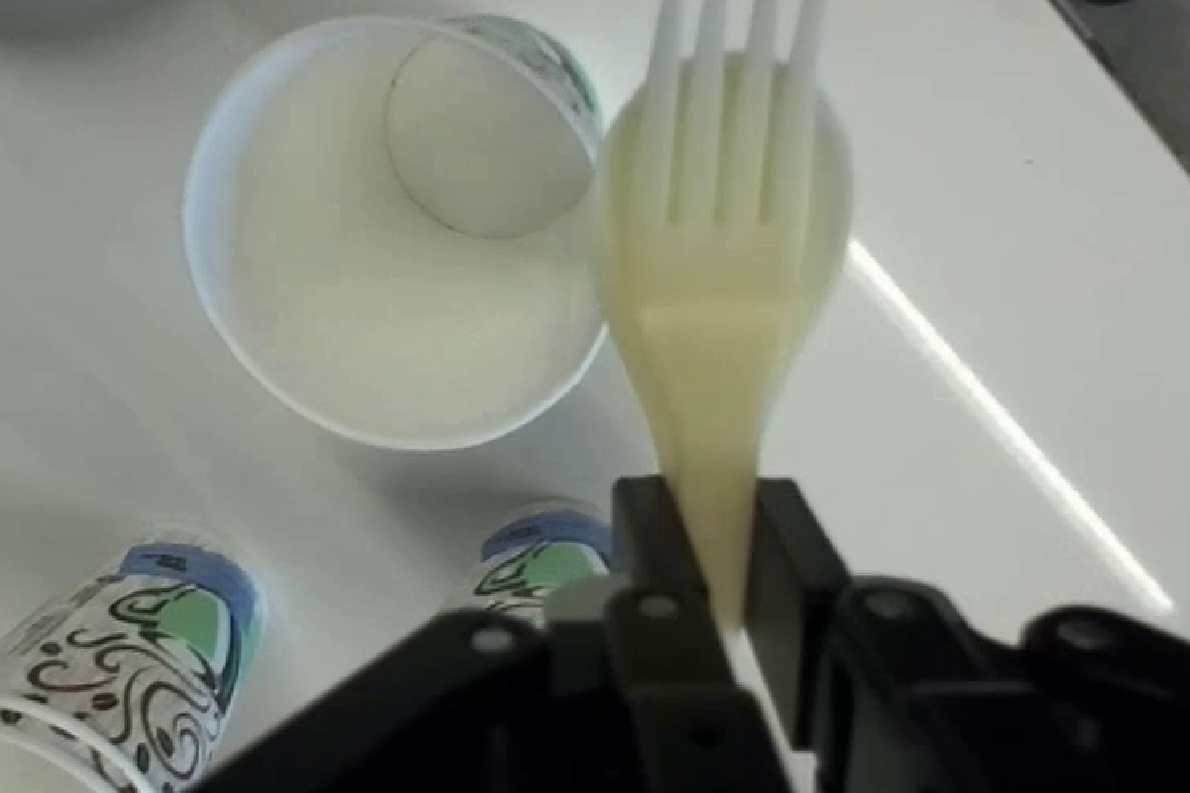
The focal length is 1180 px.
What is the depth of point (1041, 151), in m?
0.309
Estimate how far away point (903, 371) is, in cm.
34.1
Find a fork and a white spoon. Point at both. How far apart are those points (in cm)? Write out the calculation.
Fork: at (718, 264), depth ≈ 17.9 cm
White spoon: at (625, 188), depth ≈ 18.4 cm
Gap in the image plane ≈ 1.8 cm
Depth gap = 18.4 - 17.9 = 0.5 cm
Straight-line distance = √(gap in the image plane² + depth gap²) = √(1.8² + 0.5²) = 1.9 cm
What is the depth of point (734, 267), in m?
0.179
